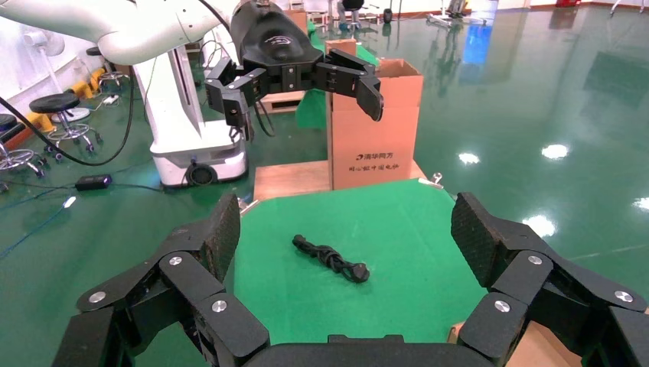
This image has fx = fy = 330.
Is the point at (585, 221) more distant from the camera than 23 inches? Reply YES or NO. YES.
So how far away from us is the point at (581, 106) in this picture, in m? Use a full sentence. The point at (581, 106) appears at a camera distance of 1.518 metres.
